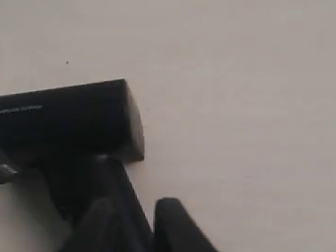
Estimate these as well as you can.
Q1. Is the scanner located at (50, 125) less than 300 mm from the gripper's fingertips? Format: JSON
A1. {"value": true}

